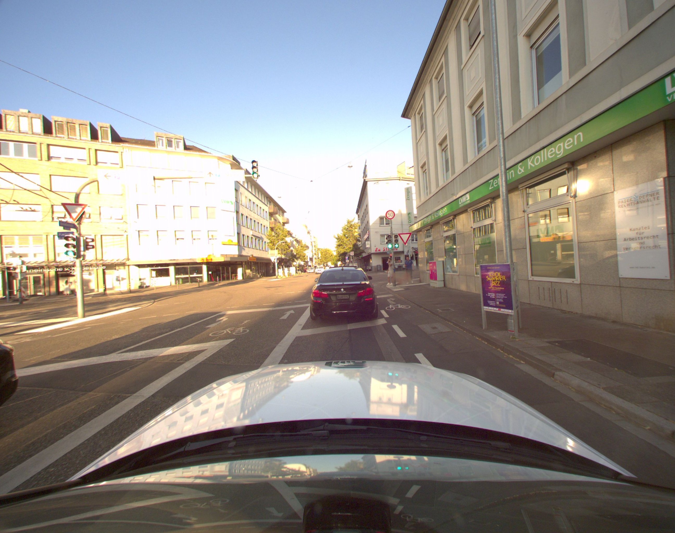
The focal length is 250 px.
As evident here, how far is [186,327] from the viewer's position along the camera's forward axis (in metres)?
6.81

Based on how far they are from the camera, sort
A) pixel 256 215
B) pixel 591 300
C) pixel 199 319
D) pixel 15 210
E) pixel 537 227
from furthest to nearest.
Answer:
pixel 256 215
pixel 15 210
pixel 199 319
pixel 537 227
pixel 591 300

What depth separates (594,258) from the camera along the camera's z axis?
5079 mm

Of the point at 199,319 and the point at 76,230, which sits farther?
the point at 76,230

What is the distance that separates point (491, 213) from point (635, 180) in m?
3.89

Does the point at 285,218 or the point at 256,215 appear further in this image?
the point at 285,218

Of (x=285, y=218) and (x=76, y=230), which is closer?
(x=76, y=230)

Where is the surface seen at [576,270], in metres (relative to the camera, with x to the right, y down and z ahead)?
(5.09, 0.11, 5.49)

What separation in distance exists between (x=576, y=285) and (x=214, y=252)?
34.6 metres

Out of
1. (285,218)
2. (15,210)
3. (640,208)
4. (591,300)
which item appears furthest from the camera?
(285,218)

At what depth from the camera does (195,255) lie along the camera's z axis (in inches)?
1244

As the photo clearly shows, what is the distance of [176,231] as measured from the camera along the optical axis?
31.0 metres

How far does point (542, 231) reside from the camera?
6364 mm

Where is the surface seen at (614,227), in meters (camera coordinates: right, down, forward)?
(5.01, -0.68, 4.65)

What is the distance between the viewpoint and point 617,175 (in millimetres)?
4555

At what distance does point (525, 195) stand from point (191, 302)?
14.4m

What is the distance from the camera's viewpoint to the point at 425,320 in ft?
20.8

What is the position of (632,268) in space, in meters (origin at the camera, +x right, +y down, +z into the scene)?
(5.04, 0.07, 4.39)

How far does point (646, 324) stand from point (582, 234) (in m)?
1.92

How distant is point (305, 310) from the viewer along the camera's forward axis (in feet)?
28.7

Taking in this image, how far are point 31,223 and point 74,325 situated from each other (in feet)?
95.4

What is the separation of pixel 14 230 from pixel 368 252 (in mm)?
44603

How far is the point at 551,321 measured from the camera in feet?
16.9
